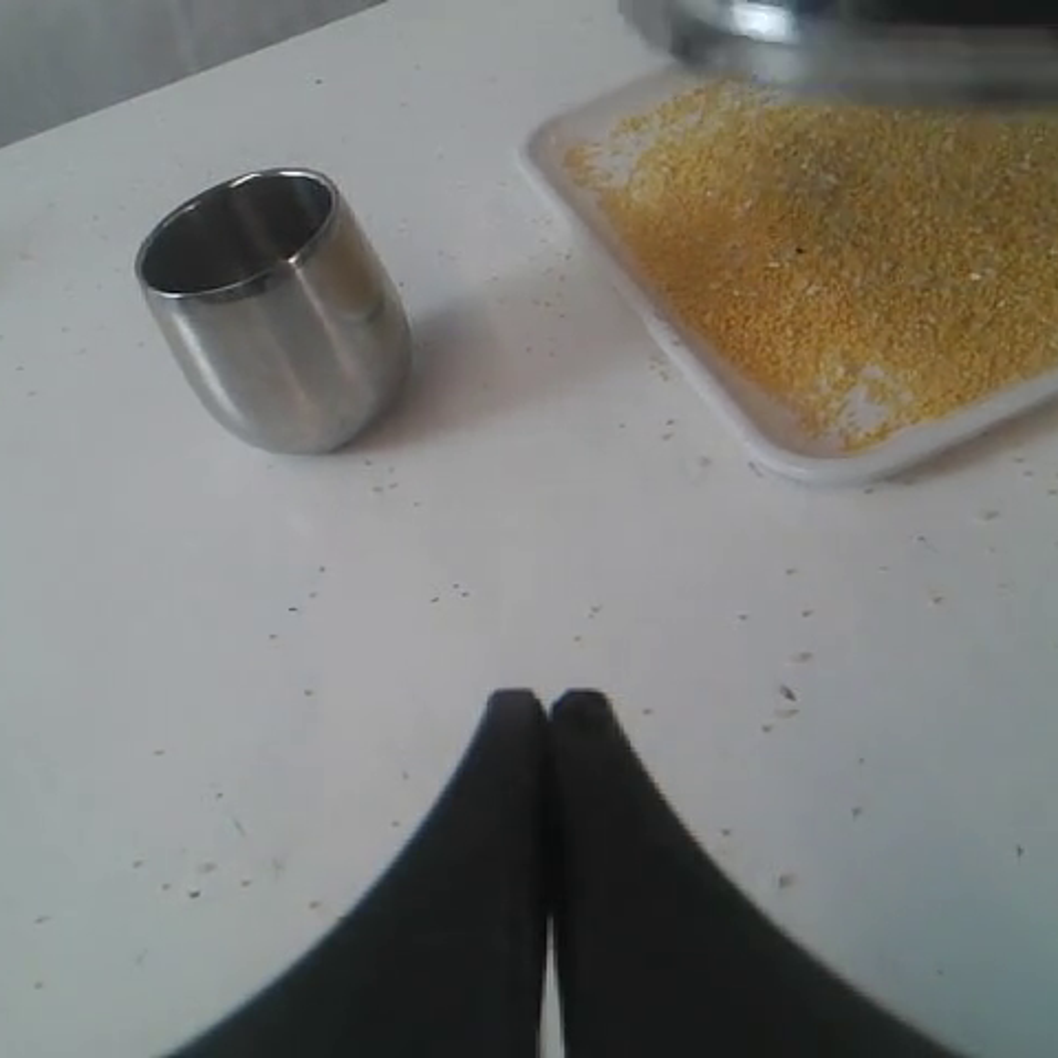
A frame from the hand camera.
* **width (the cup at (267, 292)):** 6.9 cm
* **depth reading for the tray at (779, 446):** 31.5 cm
